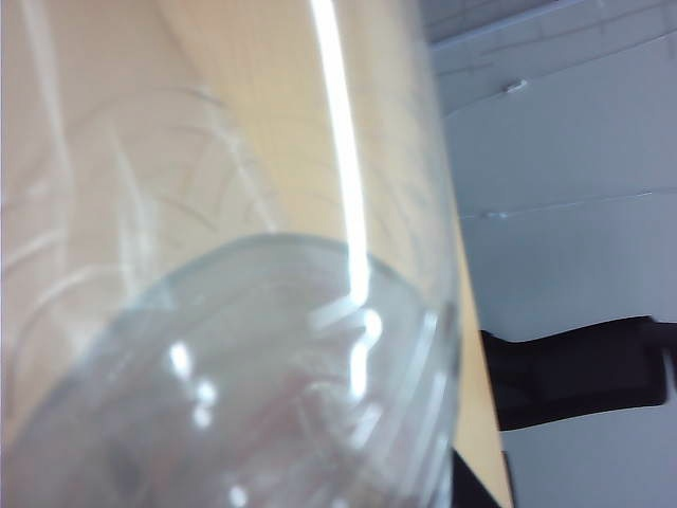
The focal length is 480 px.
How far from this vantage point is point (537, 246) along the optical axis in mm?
1617

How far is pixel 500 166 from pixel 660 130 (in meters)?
0.453

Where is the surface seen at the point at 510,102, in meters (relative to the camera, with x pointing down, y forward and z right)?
(-0.488, 1.570, 0.539)

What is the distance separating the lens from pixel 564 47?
145.8cm

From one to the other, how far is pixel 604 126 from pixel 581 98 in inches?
4.27

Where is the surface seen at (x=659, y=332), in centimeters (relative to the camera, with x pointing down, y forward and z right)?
(19.3, 115.9, 75.6)

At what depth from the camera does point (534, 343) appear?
4.689ft

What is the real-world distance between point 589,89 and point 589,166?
9.02 inches

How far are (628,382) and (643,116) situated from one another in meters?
0.790

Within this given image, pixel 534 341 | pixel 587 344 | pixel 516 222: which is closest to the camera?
pixel 587 344

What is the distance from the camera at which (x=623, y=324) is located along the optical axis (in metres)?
1.277

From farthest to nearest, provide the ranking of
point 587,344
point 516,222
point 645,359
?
point 516,222 > point 587,344 > point 645,359

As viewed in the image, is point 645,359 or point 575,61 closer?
point 645,359

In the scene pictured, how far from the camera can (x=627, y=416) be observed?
59.91 inches

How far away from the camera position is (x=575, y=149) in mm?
1504

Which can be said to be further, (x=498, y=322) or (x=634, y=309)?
(x=498, y=322)

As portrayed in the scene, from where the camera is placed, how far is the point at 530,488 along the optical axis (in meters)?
1.707

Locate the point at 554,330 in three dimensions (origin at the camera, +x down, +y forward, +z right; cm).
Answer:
(26.7, 164.7, 71.6)

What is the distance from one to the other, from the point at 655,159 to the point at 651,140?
0.056 meters

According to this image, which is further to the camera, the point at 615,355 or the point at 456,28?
the point at 456,28

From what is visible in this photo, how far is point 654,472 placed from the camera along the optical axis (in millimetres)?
1512

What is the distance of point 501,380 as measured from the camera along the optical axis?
4.299 feet

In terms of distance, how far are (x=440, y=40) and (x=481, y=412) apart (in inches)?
54.78
